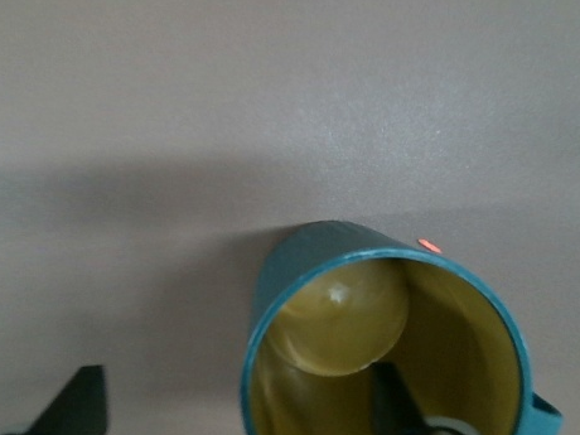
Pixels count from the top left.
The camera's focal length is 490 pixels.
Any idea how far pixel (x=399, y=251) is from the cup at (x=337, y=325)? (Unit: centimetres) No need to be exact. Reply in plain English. Between pixel (x=399, y=251) and the cup at (x=337, y=325), the distance is 9 centimetres.
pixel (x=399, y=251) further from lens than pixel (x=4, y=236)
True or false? False.
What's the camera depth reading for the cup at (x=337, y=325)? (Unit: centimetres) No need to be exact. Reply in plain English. In camera coordinates, the cup at (x=337, y=325) has a depth of 23 centimetres.
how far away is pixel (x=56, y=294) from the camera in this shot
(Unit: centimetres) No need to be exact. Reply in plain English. From where the picture was taken, pixel (x=56, y=294) is about 23 centimetres away.
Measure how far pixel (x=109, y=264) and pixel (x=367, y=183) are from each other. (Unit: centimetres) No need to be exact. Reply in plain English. Taking depth into account, pixel (x=109, y=264) and pixel (x=367, y=183) are 13 centimetres apart.
